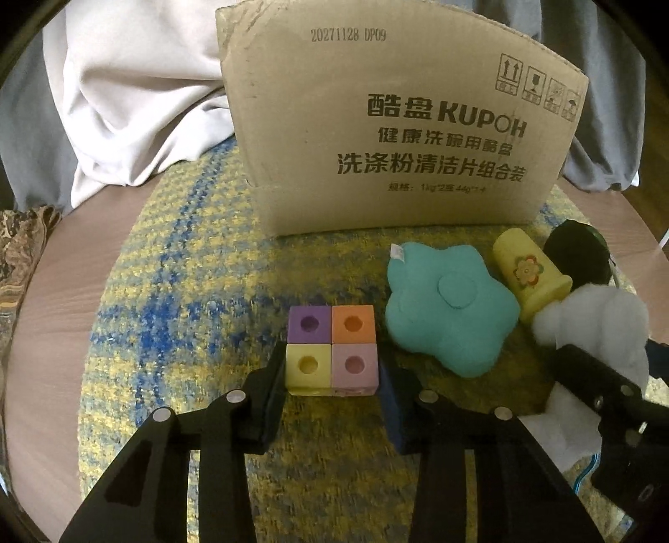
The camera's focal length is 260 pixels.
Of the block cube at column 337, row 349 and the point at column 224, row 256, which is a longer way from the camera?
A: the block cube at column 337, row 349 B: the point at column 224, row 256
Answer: B
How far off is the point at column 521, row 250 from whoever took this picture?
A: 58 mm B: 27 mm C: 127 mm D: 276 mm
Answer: C
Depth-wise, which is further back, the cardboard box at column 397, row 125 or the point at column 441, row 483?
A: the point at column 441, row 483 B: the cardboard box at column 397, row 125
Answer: B
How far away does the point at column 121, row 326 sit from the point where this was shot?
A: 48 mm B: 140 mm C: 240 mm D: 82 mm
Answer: B
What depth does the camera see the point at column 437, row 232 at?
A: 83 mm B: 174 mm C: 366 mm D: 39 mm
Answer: B
